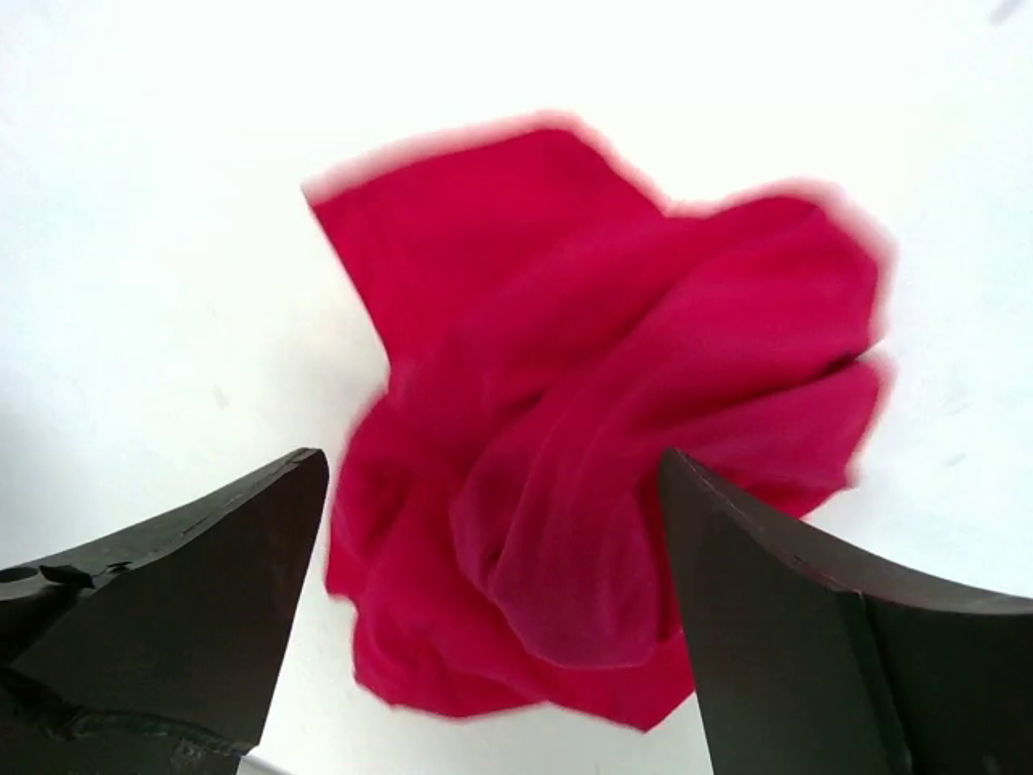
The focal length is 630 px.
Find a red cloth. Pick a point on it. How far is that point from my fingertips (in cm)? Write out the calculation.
Where the fingertips would meet: pixel (490, 468), depth ~ 14.9 cm
Red cloth: pixel (572, 330), depth ~ 23.4 cm
Ahead = object depth - fingertip depth = 23.4 - 14.9 = 8.5 cm
Right of the fingertips ~ 2.7 cm
Down from the fingertips ~ -4.1 cm
Total distance = sqrt(ahead**2 + right**2 + down**2) = sqrt(8.5**2 + 2.7**2 + (-4.1)**2) = 9.8 cm
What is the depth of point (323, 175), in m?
0.296
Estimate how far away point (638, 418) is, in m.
0.205
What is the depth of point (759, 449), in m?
0.205
